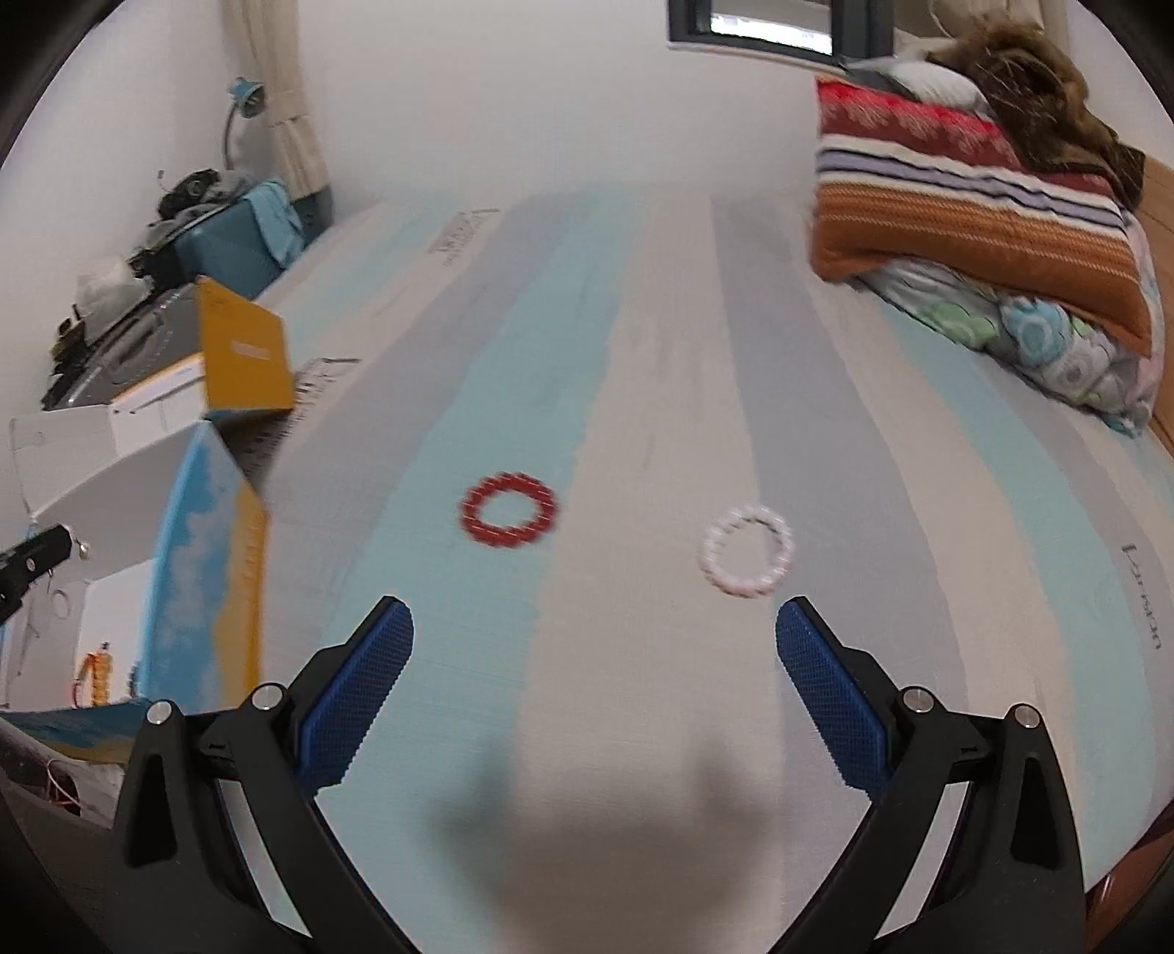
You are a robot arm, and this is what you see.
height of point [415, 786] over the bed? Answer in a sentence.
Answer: It's 0.0 cm up.
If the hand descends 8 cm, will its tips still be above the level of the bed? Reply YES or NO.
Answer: YES
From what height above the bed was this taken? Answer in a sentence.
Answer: It's 26.2 cm up.
